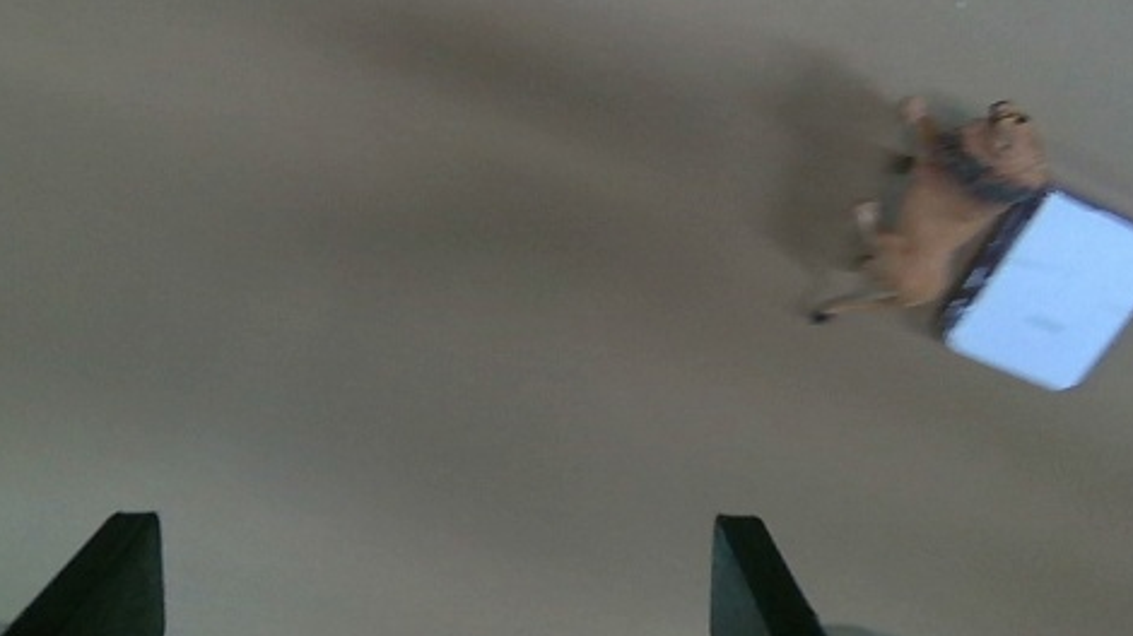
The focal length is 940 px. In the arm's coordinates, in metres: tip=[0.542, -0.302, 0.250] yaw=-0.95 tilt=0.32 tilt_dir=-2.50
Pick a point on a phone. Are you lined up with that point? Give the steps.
Phone: at (1057, 290)
Where the gripper would land: (469, 97)
Gap right in the image ≈ 0.256 m
Gap up in the image ≈ -0.085 m
Image right, in the arm's axes = (cos(yaw), sin(yaw)) = (cos(-0.95), sin(-0.95)) = (0.582, -0.813)
Image up, in the arm's axes = (-sin(yaw), cos(yaw)) = (0.813, 0.582)
Move = gap right × image right + gap up × image up = 0.256 × (0.582, -0.813) + (-0.085) × (0.813, 0.582) = (0.080, -0.258) m
New position = tip + move = (0.542, -0.302) + (0.080, -0.258) = (0.622, -0.560) m
Distance to move = √(0.080² + (-0.258)²) = 0.270 m
Lined up (within 0.02 m)? 0.270 ≥ 0.02, so no
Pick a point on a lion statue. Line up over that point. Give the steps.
Lion statue: at (936, 213)
Where the gripper would land: (469, 97)
Gap right in the image ≈ 0.183 m
Gap up in the image ≈ -0.035 m
Image right, in the arm's axes = (cos(yaw), sin(yaw)) = (cos(-0.95), sin(-0.95)) = (0.582, -0.813)
Image up, in the arm's axes = (-sin(yaw), cos(yaw)) = (0.813, 0.582)
Move = gap right × image right + gap up × image up = 0.183 × (0.582, -0.813) + (-0.035) × (0.813, 0.582) = (0.078, -0.169) m
New position = tip + move = (0.542, -0.302) + (0.078, -0.169) = (0.620, -0.471) m
Distance to move = √(0.078² + (-0.169)²) = 0.186 m
Lined up to begin with (within 0.02 m)? 0.186 ≥ 0.02, so no
